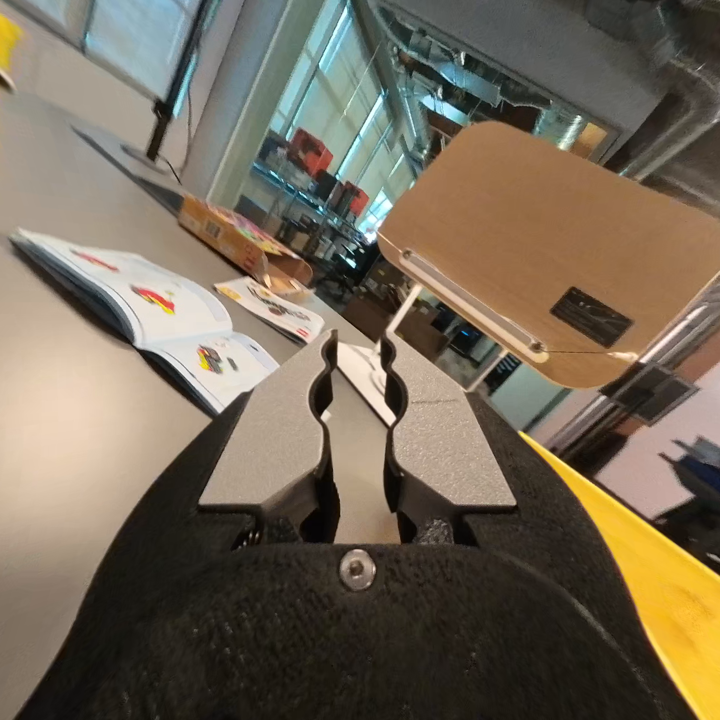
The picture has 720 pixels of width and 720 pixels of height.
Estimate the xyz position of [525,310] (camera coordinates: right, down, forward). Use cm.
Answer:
(19.3, -5.8, 35.2)

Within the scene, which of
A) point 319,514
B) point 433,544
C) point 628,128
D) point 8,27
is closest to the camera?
point 433,544

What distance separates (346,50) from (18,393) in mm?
5379

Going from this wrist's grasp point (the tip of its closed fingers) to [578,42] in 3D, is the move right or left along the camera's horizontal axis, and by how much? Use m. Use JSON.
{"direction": "right", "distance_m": 1.494}

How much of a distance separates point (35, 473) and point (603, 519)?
0.367 metres

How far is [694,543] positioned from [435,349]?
7.685 feet

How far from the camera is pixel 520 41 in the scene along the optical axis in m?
2.174

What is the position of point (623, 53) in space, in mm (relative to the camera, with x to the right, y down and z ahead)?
(1741, -2020, 1993)

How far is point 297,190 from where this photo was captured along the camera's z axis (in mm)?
4007

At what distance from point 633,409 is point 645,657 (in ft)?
7.613

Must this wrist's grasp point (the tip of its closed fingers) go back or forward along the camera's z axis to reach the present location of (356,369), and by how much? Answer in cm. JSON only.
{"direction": "forward", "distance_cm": 27.1}

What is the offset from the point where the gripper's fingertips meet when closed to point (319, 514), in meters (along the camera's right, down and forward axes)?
(-0.026, 0.113, 0.042)

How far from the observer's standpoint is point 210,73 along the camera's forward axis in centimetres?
276.3

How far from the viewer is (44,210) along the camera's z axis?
0.948 ft

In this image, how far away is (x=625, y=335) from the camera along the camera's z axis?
1.051ft

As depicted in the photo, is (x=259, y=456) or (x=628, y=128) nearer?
(x=259, y=456)

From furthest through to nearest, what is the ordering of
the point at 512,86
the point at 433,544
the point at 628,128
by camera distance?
the point at 512,86, the point at 628,128, the point at 433,544

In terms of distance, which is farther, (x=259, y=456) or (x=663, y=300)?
(x=663, y=300)

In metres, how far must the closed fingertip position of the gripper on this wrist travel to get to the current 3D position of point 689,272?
0.388

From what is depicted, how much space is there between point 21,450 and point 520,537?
19.4cm

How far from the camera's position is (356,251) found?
4.322 m

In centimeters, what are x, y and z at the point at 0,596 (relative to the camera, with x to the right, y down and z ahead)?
(-11.7, 7.7, 9.8)

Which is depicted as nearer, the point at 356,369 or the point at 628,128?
the point at 356,369

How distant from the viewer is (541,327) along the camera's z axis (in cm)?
34.4

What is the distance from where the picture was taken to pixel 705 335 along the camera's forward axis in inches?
83.62

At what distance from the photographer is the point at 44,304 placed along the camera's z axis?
0.202 metres

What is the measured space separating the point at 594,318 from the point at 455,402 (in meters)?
0.337
